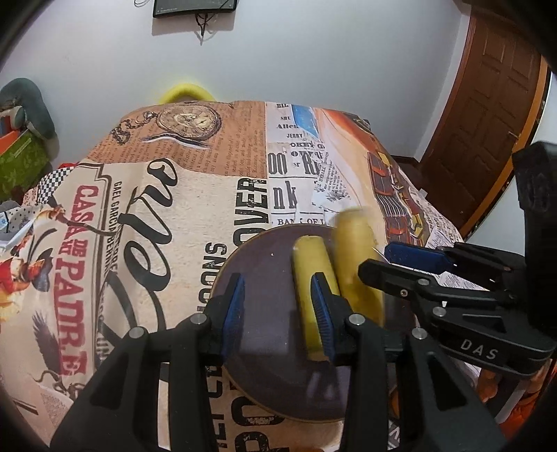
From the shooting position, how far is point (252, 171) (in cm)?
31.8

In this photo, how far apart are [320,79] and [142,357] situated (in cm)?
140.2

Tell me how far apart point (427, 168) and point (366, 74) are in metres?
1.186

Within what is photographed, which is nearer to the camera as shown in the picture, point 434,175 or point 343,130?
point 343,130

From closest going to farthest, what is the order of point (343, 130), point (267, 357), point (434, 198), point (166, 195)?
point (267, 357), point (166, 195), point (343, 130), point (434, 198)

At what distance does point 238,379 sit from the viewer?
120 millimetres

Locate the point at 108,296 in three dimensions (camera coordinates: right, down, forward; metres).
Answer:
(-0.153, 0.065, 0.139)

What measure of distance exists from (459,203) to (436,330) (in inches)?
82.21

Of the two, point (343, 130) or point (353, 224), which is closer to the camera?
point (353, 224)

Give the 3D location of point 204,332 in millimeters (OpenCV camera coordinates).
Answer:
(-28, 42, 71)

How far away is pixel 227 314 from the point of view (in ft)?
0.275

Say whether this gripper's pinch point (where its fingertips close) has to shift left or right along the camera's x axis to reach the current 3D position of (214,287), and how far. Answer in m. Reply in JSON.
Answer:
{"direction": "left", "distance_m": 0.053}

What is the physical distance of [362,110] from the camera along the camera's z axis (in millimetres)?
1315

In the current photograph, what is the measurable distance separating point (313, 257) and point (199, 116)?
36.2cm

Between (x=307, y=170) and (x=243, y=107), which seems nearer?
(x=307, y=170)

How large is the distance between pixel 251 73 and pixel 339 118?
79.1cm

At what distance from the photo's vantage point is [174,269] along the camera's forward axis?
7.48 inches

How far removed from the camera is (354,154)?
1.218ft

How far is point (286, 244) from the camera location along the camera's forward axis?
0.216 metres

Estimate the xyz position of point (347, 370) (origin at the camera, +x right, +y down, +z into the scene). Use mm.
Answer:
(59, 126, 145)

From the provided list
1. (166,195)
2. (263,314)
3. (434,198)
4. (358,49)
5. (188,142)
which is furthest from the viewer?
(434,198)

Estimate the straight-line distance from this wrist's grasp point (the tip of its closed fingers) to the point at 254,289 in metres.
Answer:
0.058

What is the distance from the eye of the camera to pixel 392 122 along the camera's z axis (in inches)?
57.52

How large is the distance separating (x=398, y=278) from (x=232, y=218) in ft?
0.633

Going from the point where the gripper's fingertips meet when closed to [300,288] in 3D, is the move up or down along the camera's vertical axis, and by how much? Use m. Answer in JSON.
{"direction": "down", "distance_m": 0.019}

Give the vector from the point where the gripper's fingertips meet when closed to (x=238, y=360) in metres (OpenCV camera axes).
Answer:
(-0.029, 0.066, 0.003)

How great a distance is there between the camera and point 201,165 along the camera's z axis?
29.8cm
